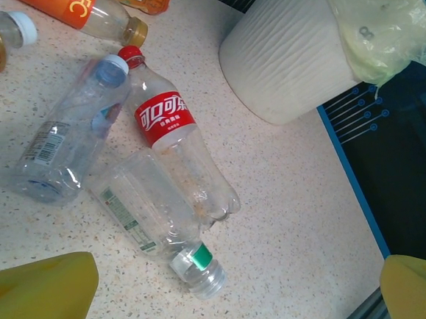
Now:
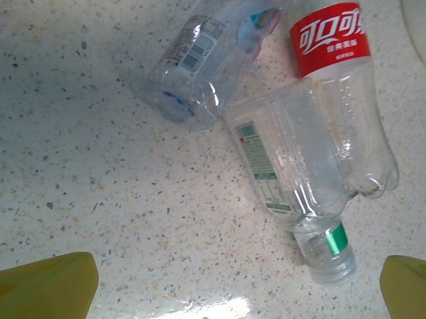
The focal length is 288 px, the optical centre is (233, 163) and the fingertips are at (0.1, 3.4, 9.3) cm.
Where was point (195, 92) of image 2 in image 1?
[53, 175]
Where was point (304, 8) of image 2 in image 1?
[139, 99]
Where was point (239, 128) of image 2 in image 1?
[102, 195]
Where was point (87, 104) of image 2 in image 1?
out of view
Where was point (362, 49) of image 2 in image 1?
[185, 120]
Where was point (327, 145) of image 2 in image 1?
[172, 190]
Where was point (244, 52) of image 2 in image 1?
[99, 138]
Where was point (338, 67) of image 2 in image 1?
[171, 135]
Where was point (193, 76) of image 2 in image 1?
[48, 164]
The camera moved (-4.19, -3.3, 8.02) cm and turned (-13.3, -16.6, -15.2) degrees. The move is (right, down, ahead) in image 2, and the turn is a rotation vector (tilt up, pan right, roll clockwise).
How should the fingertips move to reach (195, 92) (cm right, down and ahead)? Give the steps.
Match in image 1: (53, 175)
Lens distortion: small
Corrected for the turn = (53, 175) rotated by (13.3, 16.6, 15.2) degrees = (160, 77)
Disparity in x = 160 - 195 = -35 px
Pixels from centre = 160 - 233 = -73 px
Depth = (focal length * move right - pixels from centre * move ahead) / disparity = (288 * (-4.19) - (-73) * 8.02) / (-35) = (-1206.72 - (-585.46)) / (-35) = -621.26 / (-35) = 17.8 cm
Right of the camera = (x - centre x) * depth / focal length = (195 - 233) * 17.8 / 288 = -2.3 cm
Down from the camera = (y - centre y) * depth / focal length = (92 - 163) * 17.8 / 288 = -4.4 cm
Offset = (right, down, depth) - fingertips = (-2.3, -4.4, 17.8) - (0.1, 3.4, 9.3) = (-2.4, -7.8, 8.5) cm
Is that point where the fingertips would close? no
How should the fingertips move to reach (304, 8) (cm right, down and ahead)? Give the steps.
Match in image 1: (139, 99)
Lens distortion: small
Corrected for the turn = (139, 99) rotated by (13.3, 16.6, 15.2) degrees = (250, 15)
Disparity in x = 250 - 304 = -54 px
Pixels from centre = 250 - 233 = 17 px
Depth = (focal length * move right - pixels from centre * move ahead) / disparity = (288 * (-4.19) - 17 * 8.02) / (-54) = (-1206.72 - 136.34) / (-54) = -1343.06 / (-54) = 24.9 cm
Right of the camera: about 6.2 cm
Down from the camera: about -13.6 cm
Offset = (right, down, depth) - fingertips = (6.2, -13.6, 24.9) - (0.1, 3.4, 9.3) = (6.1, -17.0, 15.6) cm
Is that point where the fingertips would close? no
